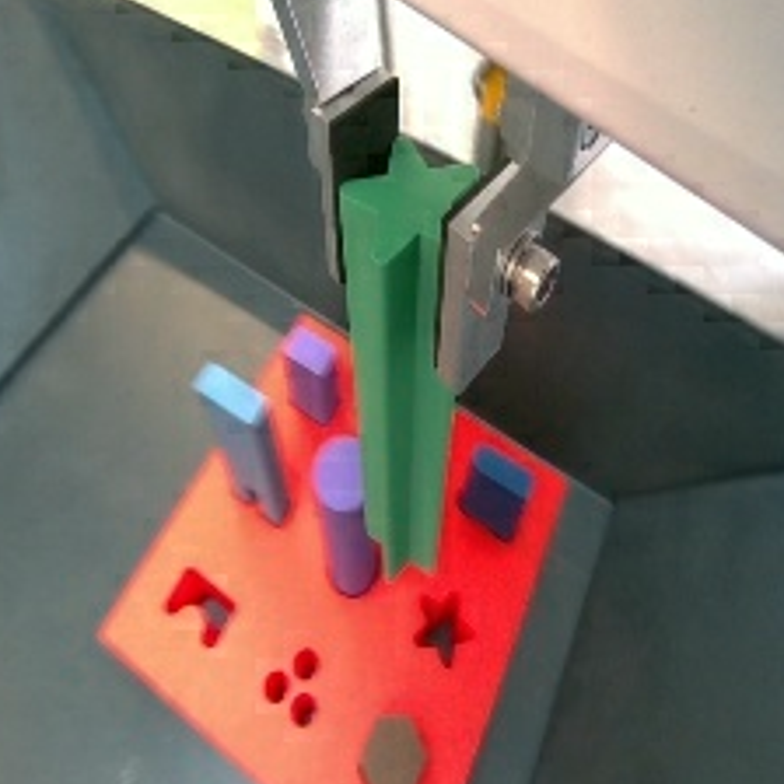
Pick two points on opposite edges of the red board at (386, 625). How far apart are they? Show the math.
True size ~ 23.0 cm
Edges: (186, 497), (496, 695)
Apparent size = sqrt((496 - 186)**2 + (695 - 497)**2) = 368 px
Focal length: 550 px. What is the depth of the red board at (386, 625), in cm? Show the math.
Depth = focal length * true size / apparent size = 550 * 23.0 / 368 = 34.4 cm
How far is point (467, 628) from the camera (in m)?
0.353
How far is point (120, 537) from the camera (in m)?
0.424
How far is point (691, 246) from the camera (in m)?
0.383
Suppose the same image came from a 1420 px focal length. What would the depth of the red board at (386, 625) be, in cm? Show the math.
Depth = focal length * true size / apparent size = 1420 * 23.0 / 368 = 88.8 cm
